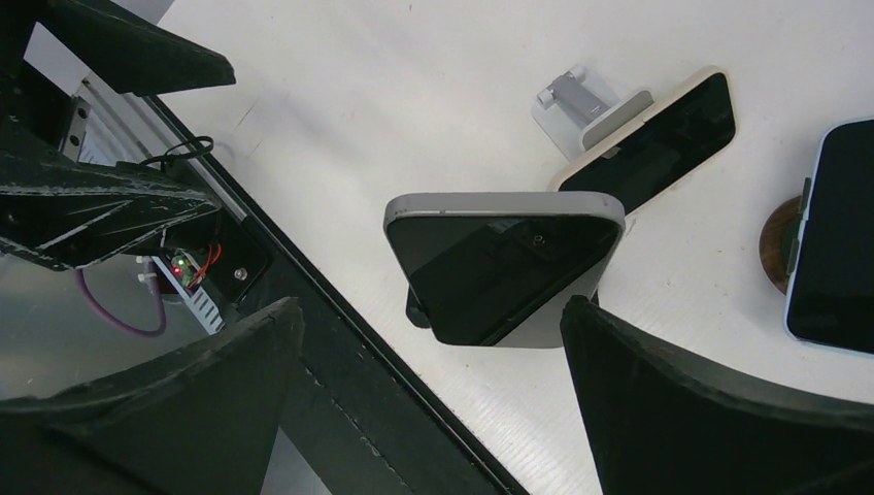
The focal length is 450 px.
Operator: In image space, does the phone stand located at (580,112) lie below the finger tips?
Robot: no
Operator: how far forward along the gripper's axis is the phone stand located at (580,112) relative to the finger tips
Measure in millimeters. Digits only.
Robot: 241
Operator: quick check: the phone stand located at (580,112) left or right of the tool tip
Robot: right
